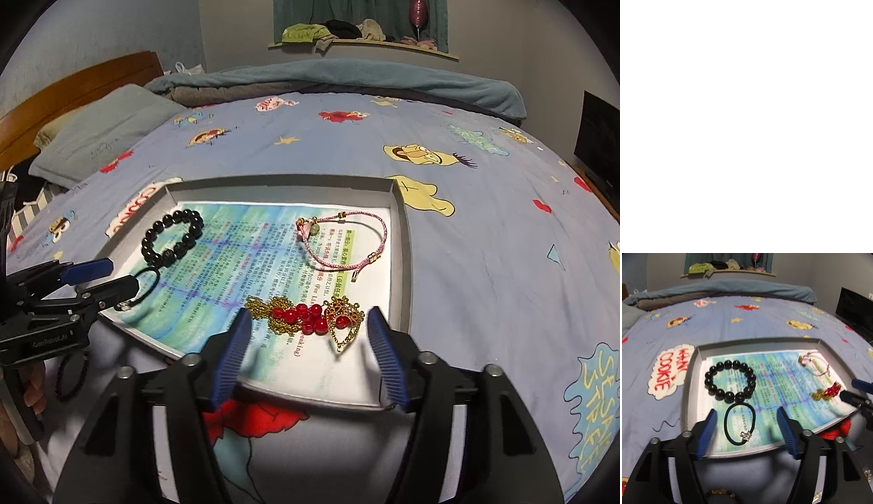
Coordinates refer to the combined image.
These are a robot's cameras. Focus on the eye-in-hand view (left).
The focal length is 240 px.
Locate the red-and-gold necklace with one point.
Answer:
(311, 315)

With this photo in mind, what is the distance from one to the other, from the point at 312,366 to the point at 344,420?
40 millimetres

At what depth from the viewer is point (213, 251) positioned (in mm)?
218

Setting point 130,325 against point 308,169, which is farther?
point 308,169

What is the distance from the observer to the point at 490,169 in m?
0.296

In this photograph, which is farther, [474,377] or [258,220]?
[258,220]

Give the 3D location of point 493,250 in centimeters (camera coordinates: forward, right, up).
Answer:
(17.9, 18.0, 0.4)

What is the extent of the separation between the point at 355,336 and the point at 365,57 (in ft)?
7.066

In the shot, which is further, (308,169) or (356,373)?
(308,169)

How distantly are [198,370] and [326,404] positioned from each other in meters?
0.056

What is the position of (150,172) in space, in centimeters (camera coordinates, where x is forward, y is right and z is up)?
(39.9, -32.7, 17.0)

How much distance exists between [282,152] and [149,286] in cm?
29.5

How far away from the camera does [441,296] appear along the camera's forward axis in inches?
6.12

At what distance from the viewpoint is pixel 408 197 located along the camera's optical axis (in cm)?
24.6

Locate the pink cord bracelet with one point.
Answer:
(345,241)

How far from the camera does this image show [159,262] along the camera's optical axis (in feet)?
0.684

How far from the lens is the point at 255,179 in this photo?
9.62 inches

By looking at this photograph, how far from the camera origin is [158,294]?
0.187 meters

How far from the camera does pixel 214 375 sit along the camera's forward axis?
6.9cm
